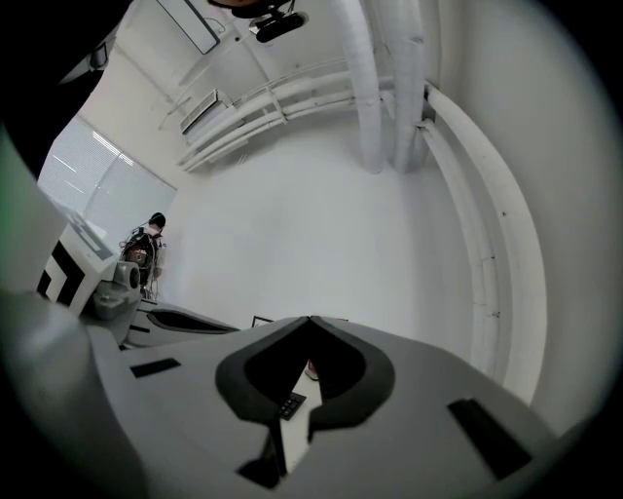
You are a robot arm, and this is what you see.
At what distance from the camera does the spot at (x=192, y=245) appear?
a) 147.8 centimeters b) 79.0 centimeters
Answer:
a) 147.8 centimeters
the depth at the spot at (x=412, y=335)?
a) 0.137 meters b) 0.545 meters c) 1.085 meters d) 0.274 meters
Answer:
b) 0.545 meters
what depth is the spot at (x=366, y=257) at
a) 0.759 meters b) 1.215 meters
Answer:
a) 0.759 meters
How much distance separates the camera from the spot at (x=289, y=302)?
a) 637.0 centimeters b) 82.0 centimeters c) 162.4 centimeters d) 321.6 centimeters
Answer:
b) 82.0 centimeters
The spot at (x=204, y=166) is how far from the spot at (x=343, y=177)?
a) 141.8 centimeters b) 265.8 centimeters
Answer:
b) 265.8 centimeters
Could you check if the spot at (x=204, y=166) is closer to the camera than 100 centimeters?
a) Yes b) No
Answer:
b) No
